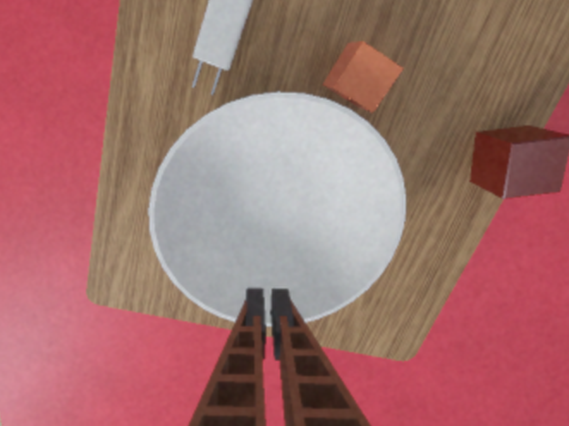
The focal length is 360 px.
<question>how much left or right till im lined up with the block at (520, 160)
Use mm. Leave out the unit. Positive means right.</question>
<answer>+164</answer>
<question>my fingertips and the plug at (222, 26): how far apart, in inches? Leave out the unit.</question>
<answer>6.2</answer>
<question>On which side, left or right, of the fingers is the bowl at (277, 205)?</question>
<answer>right</answer>
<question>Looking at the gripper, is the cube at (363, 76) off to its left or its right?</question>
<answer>right</answer>
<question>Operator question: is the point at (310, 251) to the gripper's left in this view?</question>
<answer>No.</answer>
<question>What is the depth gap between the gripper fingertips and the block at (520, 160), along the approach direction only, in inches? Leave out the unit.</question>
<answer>3.8</answer>
